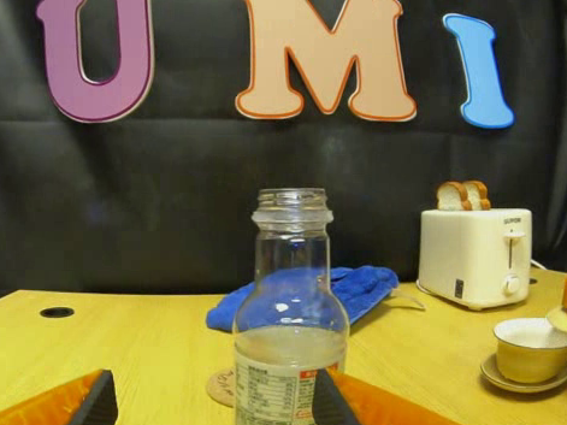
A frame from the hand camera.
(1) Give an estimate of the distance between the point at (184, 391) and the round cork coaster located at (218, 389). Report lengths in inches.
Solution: About 1.2 inches
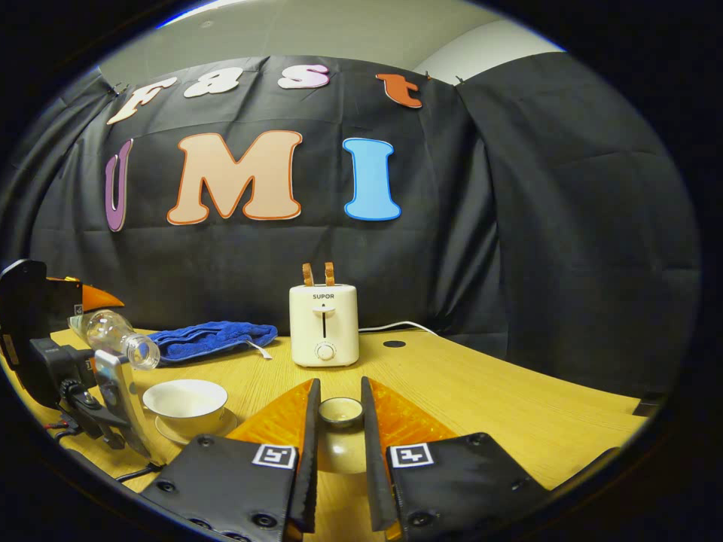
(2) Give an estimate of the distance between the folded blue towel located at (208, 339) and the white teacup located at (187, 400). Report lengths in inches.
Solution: About 12.7 inches
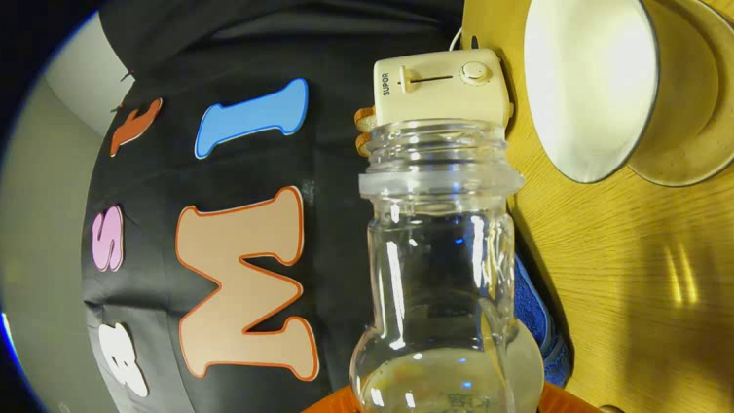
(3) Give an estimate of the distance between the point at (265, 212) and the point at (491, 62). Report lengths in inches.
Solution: About 16.9 inches
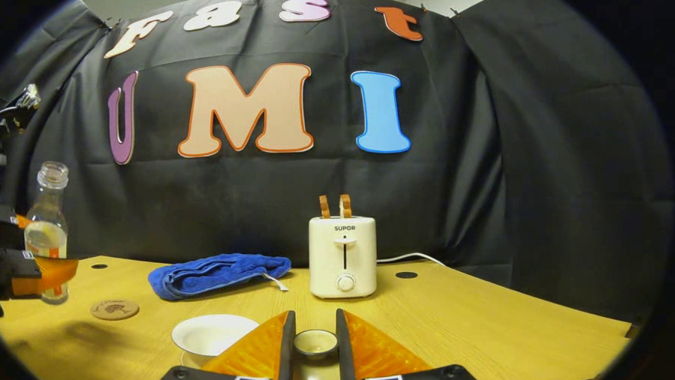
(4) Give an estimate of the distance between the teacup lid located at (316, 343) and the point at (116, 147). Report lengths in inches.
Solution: About 32.6 inches
